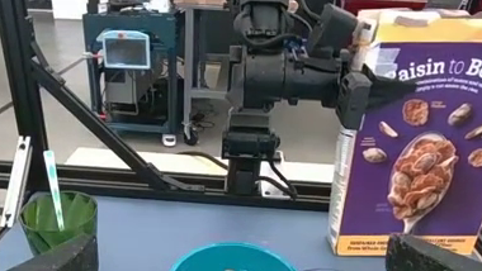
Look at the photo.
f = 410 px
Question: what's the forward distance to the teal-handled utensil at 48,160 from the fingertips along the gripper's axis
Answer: 14.4 in more.

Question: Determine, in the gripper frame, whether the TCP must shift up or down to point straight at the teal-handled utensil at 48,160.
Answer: Move the gripper down.

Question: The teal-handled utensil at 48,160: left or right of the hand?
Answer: I'm going with left.

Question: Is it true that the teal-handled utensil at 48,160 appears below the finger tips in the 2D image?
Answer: No.

